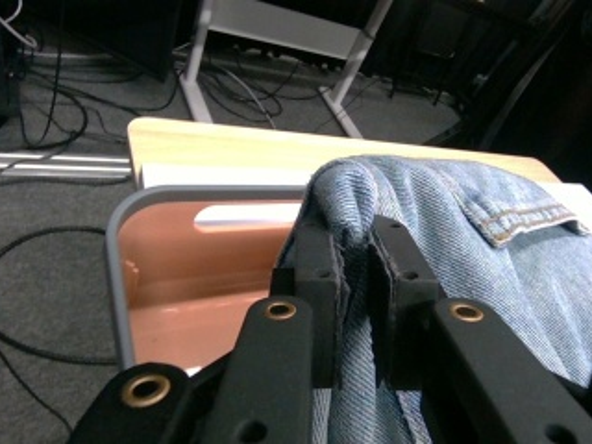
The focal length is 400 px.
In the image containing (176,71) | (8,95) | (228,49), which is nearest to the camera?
(8,95)

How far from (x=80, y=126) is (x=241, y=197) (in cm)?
128.3

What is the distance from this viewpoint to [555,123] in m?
1.535

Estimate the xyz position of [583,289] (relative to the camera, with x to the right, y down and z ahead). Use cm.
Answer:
(11.8, 2.8, 15.8)

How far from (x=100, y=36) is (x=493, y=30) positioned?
2313 mm

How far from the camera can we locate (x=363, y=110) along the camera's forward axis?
7.171 ft

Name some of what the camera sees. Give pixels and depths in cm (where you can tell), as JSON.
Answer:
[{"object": "bin", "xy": [161, 278], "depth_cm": 26.9}, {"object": "denim", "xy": [493, 269]}]

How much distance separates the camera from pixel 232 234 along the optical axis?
27.7 cm

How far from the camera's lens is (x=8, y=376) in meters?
0.812

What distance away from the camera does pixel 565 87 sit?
150.6cm

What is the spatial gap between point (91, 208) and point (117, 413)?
1226mm

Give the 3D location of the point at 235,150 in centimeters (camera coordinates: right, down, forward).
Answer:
(-6.7, -8.0, 45.3)

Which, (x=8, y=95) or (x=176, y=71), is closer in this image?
(x=8, y=95)

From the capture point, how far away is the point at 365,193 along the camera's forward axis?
0.107 meters

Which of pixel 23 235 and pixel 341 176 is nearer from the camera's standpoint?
pixel 341 176

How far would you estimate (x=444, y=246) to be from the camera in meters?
0.128

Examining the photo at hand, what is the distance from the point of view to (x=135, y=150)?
39.3cm

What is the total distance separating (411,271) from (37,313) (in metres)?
1.040
